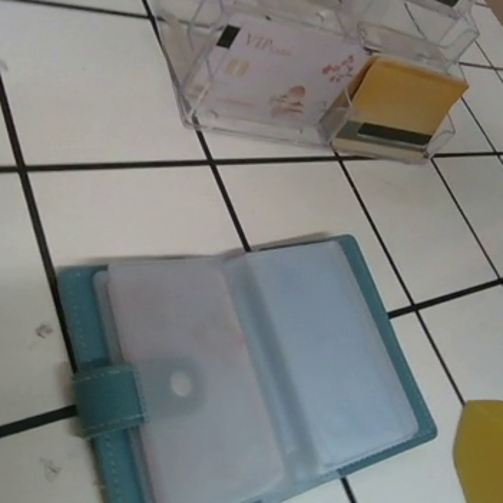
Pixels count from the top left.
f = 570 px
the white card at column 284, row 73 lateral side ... right
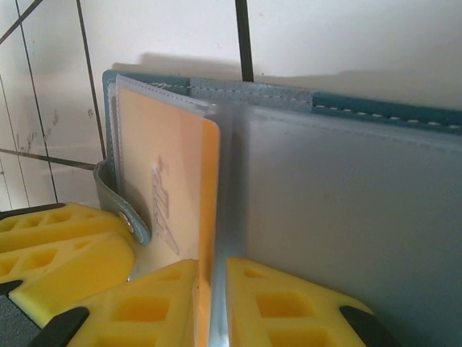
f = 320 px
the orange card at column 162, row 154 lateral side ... left
